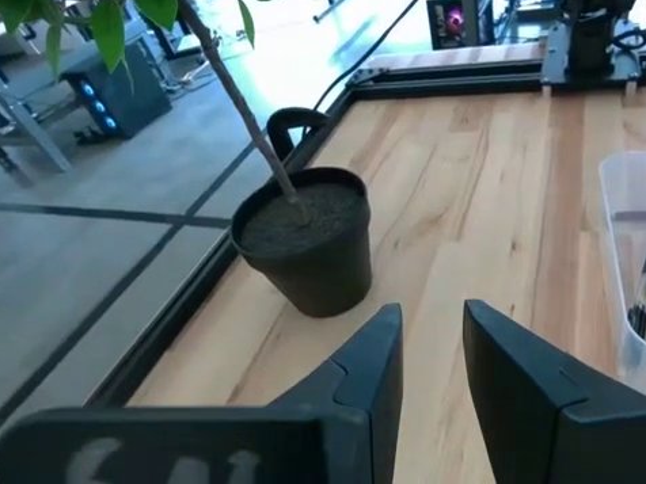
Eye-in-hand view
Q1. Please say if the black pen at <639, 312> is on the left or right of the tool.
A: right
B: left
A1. A

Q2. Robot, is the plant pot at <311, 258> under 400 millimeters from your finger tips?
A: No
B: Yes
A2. B

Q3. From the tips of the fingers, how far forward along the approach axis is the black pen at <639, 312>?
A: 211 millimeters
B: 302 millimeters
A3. A

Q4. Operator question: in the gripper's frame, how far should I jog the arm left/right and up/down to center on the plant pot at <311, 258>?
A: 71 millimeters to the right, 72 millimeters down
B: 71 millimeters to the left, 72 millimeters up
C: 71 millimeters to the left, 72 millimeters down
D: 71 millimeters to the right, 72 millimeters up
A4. C

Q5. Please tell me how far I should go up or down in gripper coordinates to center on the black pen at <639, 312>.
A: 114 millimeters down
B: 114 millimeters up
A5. A

